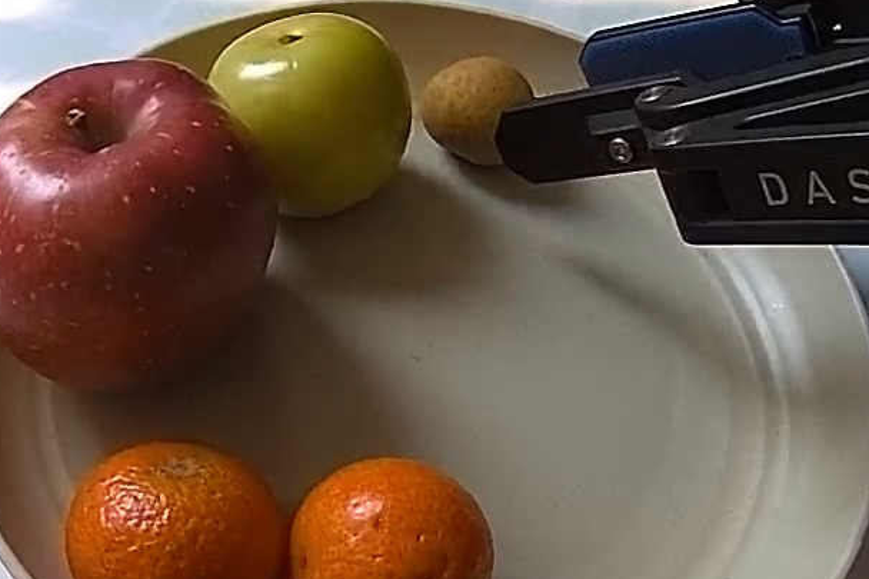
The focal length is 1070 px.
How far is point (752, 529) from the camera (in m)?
0.210
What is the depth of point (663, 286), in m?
0.250
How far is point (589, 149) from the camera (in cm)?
22.5
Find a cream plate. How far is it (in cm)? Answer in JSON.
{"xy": [665, 421], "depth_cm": 23.1}
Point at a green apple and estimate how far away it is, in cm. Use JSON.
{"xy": [315, 85], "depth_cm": 22.9}
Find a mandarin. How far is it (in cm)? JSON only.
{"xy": [165, 523], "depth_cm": 17.3}
